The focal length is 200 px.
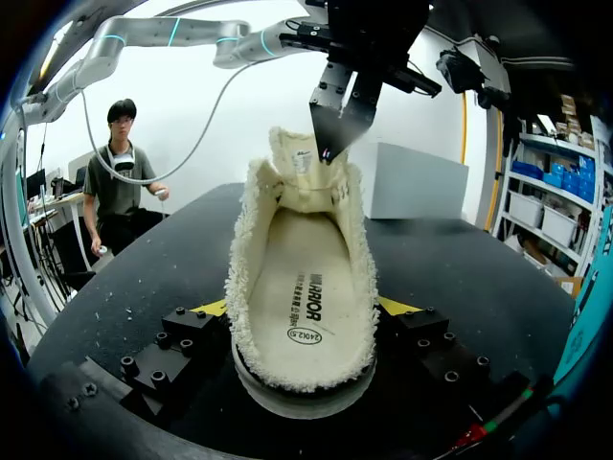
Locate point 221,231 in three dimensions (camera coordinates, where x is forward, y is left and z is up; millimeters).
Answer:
(272, 123, -5)

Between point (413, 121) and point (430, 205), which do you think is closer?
point (430, 205)

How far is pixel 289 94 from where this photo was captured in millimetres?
1048

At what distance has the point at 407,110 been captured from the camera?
1057mm

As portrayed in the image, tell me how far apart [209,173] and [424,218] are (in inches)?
52.06

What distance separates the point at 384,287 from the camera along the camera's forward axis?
172 millimetres

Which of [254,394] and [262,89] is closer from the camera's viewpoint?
[254,394]

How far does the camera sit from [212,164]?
1.226 metres

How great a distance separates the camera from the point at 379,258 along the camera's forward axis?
22.7 cm

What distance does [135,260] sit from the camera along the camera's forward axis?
6.88 inches

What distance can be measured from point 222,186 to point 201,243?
0.458 metres

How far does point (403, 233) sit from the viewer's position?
30.6 centimetres

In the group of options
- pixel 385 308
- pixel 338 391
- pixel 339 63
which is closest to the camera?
pixel 338 391

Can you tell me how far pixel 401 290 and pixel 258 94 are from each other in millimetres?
1314

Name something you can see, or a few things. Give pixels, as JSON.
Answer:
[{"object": "fleecy insole", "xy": [307, 287]}, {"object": "shoe", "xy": [299, 241]}, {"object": "black table", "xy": [124, 297]}, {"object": "tongue", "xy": [299, 158]}]

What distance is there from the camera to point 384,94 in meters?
1.035

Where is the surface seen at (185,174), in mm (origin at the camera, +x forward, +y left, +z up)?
(1245, 892, 386)

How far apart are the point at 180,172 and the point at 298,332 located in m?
1.540
